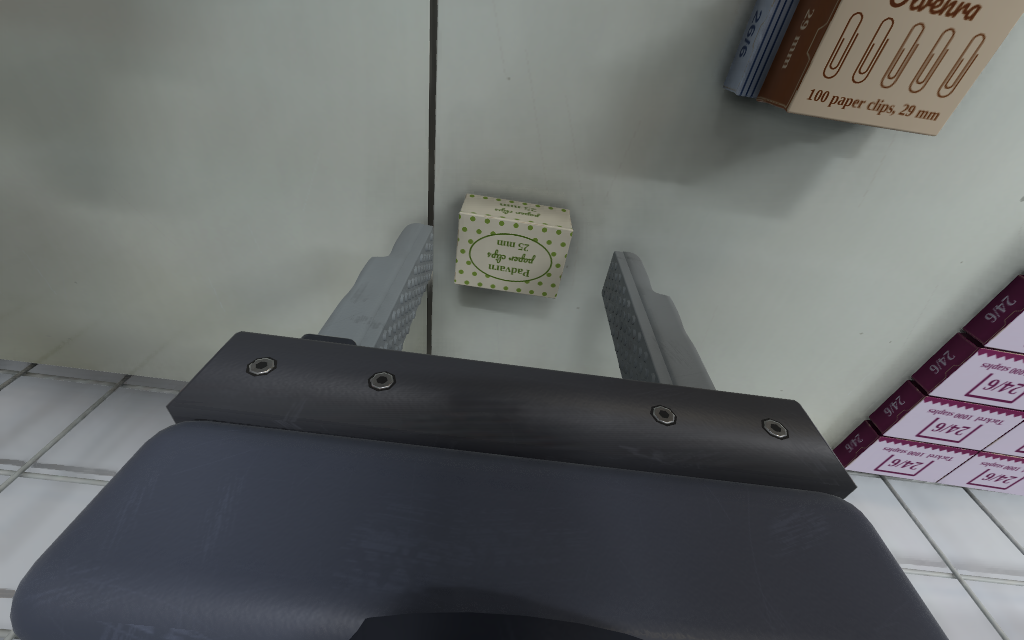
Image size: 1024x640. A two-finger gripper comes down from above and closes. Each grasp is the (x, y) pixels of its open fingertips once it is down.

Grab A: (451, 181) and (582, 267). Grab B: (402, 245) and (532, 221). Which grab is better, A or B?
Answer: A

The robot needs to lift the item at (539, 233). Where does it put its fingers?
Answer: [[473, 307], [535, 147]]

